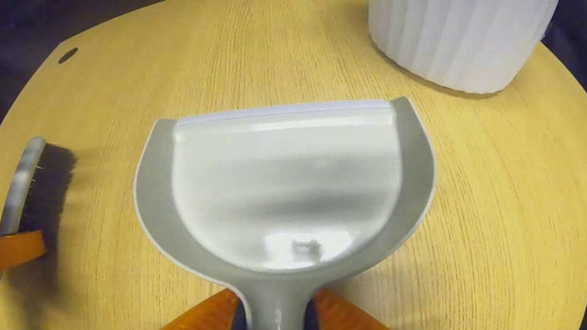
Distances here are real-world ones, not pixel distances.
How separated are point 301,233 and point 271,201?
1.25 inches

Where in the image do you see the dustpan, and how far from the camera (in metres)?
(285, 188), 0.178 metres

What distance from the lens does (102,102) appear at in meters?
0.248

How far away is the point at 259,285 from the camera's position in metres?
0.133

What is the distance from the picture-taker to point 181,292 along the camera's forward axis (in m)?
0.147

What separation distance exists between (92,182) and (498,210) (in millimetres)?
346

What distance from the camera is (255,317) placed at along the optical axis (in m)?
0.108

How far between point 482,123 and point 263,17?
29.6cm

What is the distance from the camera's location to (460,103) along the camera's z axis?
0.693 ft

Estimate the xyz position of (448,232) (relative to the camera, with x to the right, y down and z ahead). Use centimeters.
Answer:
(10.7, 5.1, 15.6)

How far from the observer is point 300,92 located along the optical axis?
9.02 inches

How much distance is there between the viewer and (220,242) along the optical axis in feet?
0.533

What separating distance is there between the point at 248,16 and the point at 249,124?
22.7cm

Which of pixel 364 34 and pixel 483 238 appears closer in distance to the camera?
pixel 483 238

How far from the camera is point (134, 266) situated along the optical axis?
15.5 cm

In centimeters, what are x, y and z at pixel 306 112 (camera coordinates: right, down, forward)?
(1.0, -4.3, 19.1)

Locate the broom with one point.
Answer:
(32, 188)

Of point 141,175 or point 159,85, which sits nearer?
point 141,175

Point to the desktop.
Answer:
[530,201]

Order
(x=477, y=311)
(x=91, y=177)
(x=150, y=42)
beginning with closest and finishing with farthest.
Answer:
(x=477, y=311)
(x=91, y=177)
(x=150, y=42)
